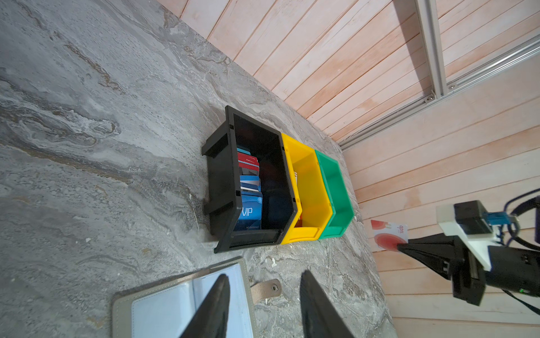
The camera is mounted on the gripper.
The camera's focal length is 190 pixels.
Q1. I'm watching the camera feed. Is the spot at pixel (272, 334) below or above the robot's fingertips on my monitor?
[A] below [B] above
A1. A

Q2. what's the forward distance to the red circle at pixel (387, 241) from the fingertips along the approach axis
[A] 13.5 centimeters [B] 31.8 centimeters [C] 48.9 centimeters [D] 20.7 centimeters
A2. D

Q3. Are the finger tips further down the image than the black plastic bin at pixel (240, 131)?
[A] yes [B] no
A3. A

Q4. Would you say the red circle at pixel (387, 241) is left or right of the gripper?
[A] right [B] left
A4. A

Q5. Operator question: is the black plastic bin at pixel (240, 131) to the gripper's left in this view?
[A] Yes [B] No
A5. A

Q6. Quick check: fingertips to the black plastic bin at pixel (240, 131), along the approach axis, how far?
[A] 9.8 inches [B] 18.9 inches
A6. A

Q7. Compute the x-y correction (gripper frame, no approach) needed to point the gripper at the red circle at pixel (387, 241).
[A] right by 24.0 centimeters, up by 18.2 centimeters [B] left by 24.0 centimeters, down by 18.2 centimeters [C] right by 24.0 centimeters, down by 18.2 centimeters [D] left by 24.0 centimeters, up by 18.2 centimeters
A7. C

